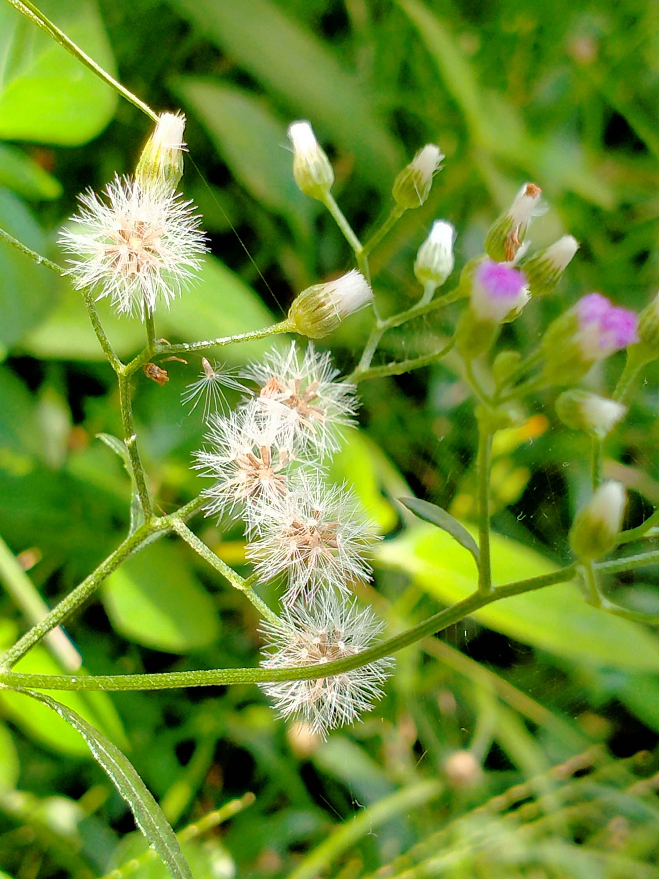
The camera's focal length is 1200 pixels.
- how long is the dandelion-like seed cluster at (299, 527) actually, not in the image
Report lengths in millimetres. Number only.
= 30
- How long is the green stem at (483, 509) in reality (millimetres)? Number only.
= 11
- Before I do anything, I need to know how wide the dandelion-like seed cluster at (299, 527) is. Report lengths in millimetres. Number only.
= 13
